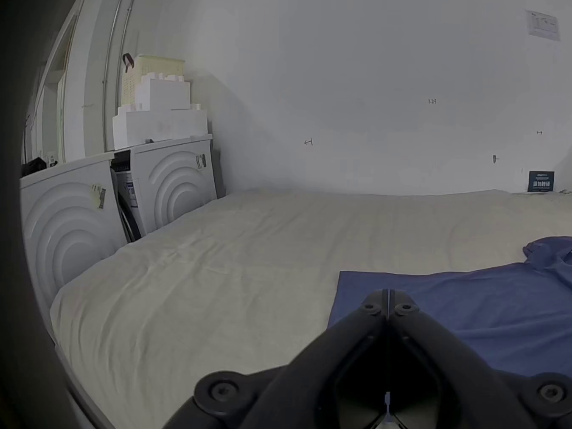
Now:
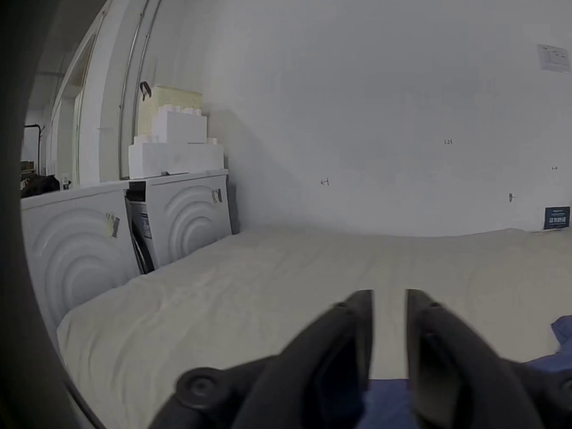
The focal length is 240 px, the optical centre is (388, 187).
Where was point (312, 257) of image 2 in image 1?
[295, 215]
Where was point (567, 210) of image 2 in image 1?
[551, 174]
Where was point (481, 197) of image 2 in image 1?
[465, 158]
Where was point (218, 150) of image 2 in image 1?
[202, 116]
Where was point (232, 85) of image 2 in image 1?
[215, 51]
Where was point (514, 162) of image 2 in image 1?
[498, 124]
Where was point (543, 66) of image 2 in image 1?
[531, 32]
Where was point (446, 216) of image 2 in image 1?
[430, 175]
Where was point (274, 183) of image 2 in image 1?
[258, 146]
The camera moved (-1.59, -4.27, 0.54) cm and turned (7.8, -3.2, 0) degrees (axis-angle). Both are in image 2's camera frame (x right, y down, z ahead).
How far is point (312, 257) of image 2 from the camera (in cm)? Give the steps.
In image 1: (295, 215)
Lens distortion: small
With the camera's turn undone = (295, 215) rotated by (-7.8, 3.2, 0) degrees = (308, 248)
Shift in y = 248 - 257 = -9 px, too small to triangulate
Depth by eye ≈ 86.3 cm
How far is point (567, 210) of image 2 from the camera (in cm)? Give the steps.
In image 1: (551, 174)
Lens distortion: too large to triangulate
Depth by eye ≈ 111.6 cm
